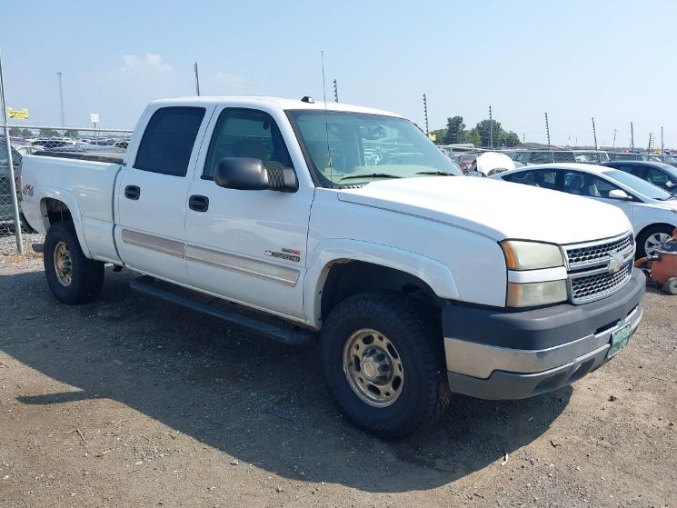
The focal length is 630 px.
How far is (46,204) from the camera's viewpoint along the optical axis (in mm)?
6697

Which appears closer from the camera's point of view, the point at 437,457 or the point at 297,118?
the point at 437,457

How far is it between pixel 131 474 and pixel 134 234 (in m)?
2.41

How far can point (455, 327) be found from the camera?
334cm

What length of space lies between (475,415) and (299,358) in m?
1.61

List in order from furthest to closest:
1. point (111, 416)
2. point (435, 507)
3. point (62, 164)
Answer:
point (62, 164) > point (111, 416) > point (435, 507)

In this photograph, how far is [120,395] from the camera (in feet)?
14.6

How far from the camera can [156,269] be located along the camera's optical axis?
5286 millimetres

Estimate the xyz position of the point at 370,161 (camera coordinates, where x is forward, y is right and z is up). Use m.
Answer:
(4.49, 0.23, 0.66)

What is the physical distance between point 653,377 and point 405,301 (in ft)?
8.06

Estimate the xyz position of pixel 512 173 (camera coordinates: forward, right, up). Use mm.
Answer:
(10798, 2994, 1388)

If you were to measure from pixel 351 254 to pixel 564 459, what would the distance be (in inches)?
68.4

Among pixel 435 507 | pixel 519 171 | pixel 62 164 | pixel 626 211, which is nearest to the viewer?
pixel 435 507

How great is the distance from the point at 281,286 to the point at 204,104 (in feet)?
5.72

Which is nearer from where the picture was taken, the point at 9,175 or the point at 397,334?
the point at 397,334

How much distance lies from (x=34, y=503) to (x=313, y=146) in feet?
8.70

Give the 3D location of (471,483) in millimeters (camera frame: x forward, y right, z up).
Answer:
(3439, 726, -1258)

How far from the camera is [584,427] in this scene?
407 cm

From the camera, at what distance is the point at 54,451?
3704 mm

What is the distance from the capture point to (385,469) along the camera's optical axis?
11.7ft

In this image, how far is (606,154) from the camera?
65.1 feet

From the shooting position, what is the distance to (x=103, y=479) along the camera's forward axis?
3422mm

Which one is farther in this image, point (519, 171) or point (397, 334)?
point (519, 171)
